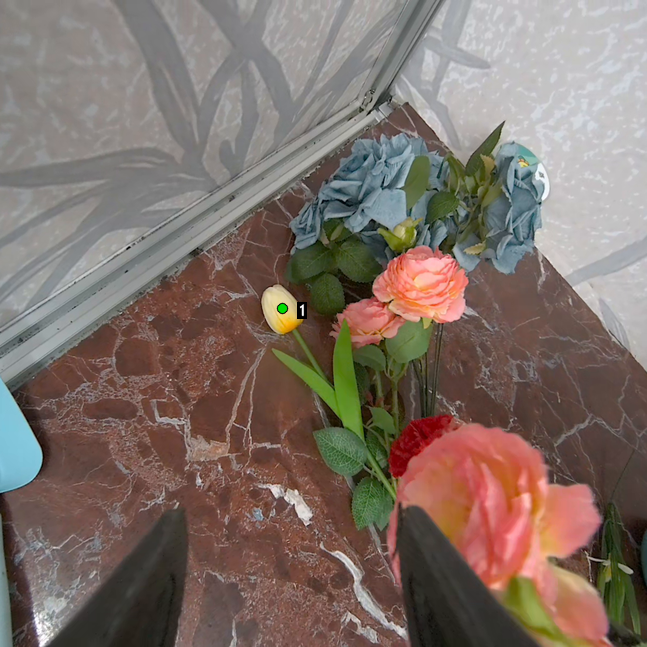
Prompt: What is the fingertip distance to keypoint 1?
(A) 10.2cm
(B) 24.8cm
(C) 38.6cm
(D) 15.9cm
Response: (B) 24.8cm

